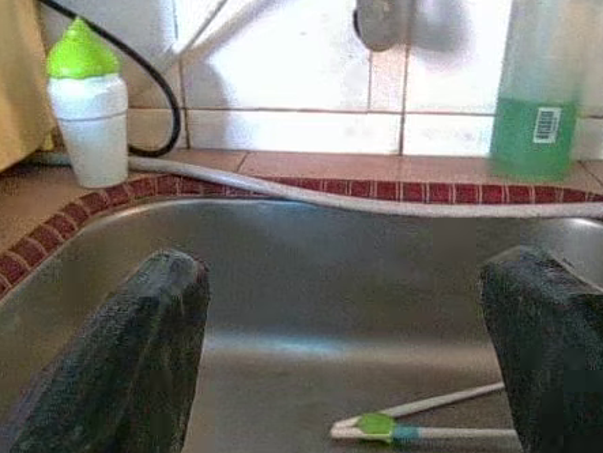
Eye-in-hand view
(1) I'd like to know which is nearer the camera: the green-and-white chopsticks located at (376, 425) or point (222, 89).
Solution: Measured from the camera, the closer of the green-and-white chopsticks located at (376, 425) and point (222, 89) is the green-and-white chopsticks located at (376, 425).
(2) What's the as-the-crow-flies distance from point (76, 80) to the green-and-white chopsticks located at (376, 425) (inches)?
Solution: The real-world distance between point (76, 80) and the green-and-white chopsticks located at (376, 425) is approximately 12.7 in.
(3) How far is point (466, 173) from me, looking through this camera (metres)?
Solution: Point (466, 173) appears at a camera distance of 0.439 m.
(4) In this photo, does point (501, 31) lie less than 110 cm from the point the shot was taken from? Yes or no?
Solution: yes
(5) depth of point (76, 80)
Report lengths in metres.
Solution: The range from the camera to point (76, 80) is 0.376 m.
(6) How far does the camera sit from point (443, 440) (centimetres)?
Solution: The range from the camera to point (443, 440) is 39.4 cm.
